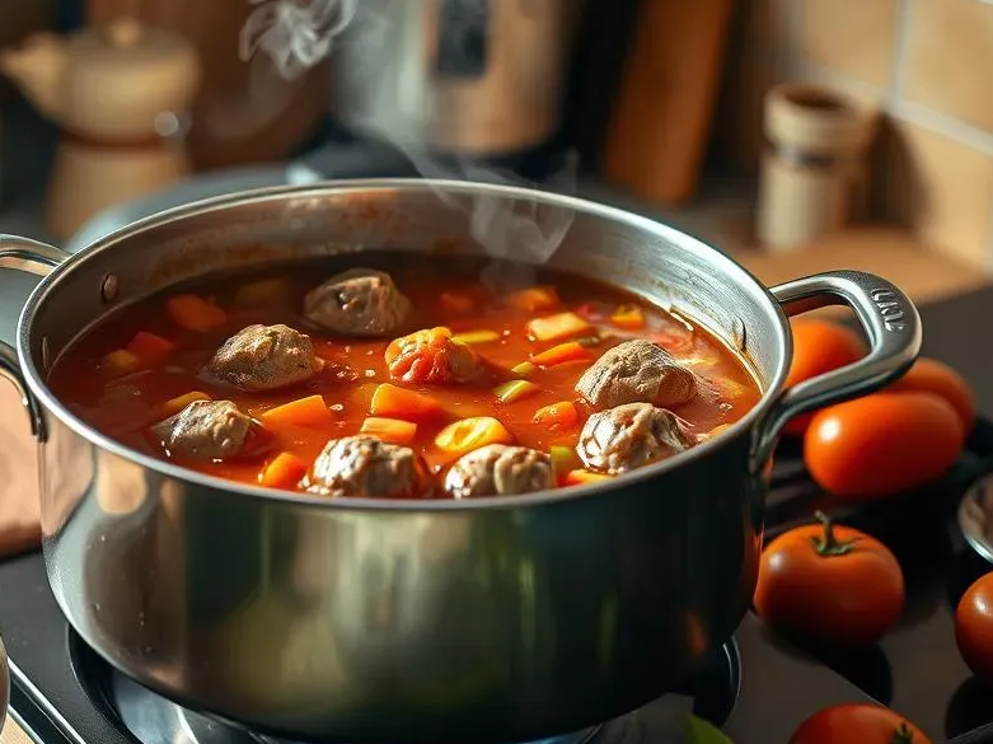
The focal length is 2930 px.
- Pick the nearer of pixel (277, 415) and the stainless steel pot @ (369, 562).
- the stainless steel pot @ (369, 562)
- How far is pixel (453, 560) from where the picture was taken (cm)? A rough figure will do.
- 98 cm
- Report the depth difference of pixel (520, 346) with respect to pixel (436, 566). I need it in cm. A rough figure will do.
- 25 cm
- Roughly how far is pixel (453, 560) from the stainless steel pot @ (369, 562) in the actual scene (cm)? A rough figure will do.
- 3 cm
